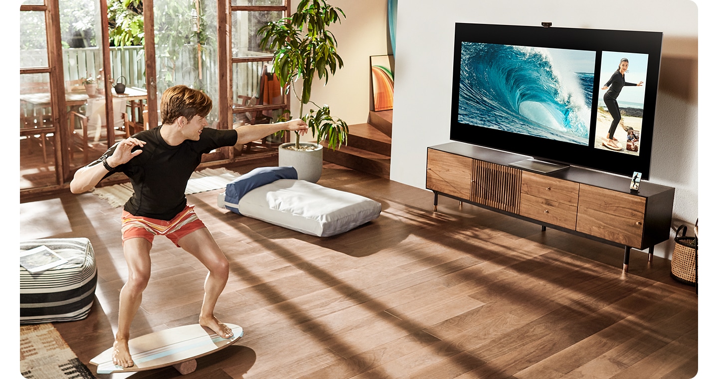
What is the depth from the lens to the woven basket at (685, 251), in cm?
394.5
